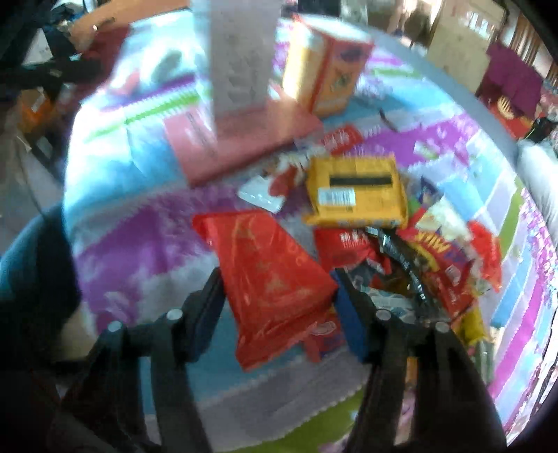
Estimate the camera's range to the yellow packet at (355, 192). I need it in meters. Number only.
0.174
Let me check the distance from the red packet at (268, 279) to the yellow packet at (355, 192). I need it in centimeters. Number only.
11.3
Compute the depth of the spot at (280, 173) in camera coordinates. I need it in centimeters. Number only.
20.0
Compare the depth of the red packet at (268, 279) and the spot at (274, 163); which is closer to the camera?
red packet at (268, 279)
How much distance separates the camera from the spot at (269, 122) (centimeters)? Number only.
23.8
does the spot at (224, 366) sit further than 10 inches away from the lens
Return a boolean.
False
